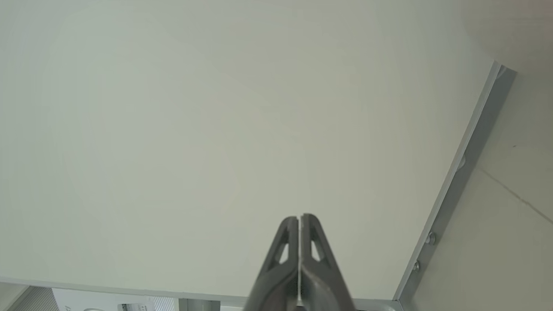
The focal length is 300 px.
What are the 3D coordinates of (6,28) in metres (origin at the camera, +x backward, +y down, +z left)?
(-0.598, -0.238, 0.507)

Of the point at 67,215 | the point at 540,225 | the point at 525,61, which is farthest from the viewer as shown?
the point at 67,215

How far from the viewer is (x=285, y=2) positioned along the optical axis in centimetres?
58.9

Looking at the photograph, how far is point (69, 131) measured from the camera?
66.8cm

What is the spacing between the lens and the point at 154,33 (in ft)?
1.993

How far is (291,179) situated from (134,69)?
40.0 cm

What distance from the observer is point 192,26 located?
0.604m

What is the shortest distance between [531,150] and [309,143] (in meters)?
0.462

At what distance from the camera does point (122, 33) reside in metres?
0.607

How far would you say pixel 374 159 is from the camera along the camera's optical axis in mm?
692

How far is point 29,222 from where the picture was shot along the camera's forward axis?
29.20 inches

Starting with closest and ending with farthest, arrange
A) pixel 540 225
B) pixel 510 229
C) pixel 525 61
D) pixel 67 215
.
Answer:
pixel 525 61, pixel 540 225, pixel 510 229, pixel 67 215

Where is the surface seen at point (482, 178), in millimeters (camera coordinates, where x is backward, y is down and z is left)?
(-682, 54, -509)

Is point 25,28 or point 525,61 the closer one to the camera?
point 525,61

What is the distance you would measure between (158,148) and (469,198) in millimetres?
776

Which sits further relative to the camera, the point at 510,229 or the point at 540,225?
the point at 510,229

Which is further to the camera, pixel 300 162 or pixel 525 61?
pixel 300 162

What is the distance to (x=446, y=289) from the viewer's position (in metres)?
0.723

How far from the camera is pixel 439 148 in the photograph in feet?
2.239

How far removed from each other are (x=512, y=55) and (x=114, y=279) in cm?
98.0

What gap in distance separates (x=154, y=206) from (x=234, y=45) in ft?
1.380

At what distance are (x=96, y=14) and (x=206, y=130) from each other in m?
0.283

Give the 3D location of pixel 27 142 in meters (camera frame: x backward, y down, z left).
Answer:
(-0.673, -0.027, 0.545)
